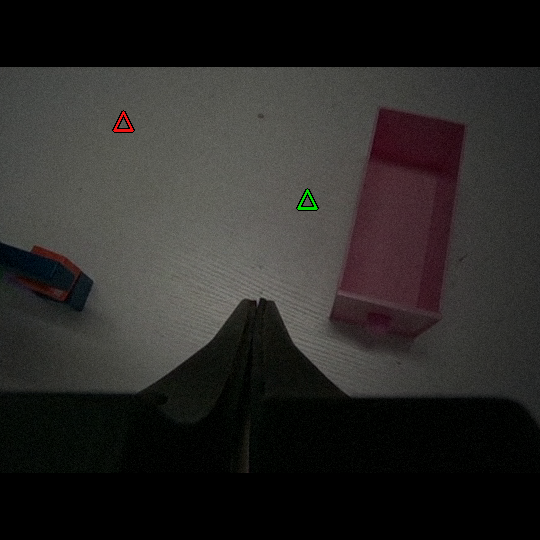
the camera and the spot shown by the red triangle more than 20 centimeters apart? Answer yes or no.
Yes
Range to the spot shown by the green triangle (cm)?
44.2 centimeters
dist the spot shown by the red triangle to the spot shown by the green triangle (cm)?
20.2 centimeters
